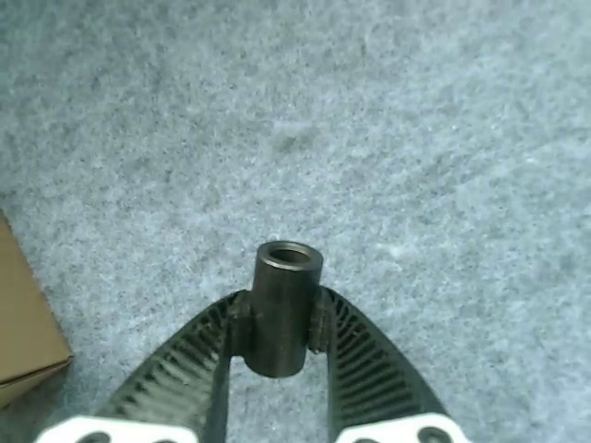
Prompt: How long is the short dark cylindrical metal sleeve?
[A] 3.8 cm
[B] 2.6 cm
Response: [A]

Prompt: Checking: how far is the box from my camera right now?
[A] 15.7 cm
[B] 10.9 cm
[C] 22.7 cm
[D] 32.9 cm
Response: [A]

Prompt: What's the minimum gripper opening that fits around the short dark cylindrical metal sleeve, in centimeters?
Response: 1.7 cm.

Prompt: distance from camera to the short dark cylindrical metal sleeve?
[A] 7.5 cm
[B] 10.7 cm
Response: [B]

